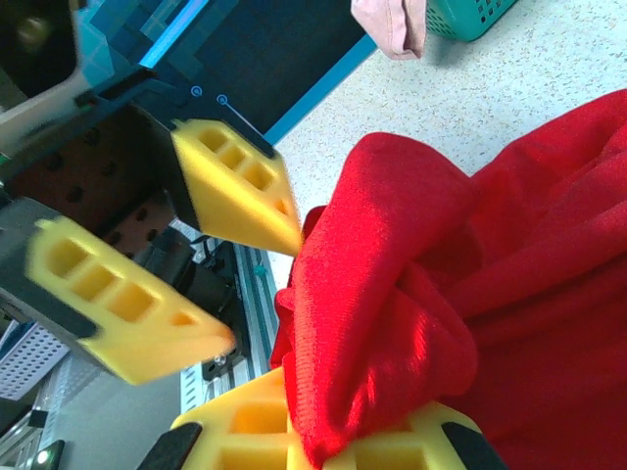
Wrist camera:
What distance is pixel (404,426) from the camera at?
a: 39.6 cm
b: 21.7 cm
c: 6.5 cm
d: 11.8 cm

c: 6.5 cm

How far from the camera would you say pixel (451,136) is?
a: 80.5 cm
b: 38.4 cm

b: 38.4 cm

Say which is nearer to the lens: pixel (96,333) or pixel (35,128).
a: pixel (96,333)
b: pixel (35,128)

a: pixel (96,333)

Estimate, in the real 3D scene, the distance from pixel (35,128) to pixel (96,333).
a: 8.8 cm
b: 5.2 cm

a: 8.8 cm

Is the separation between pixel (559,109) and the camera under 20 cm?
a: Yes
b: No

b: No

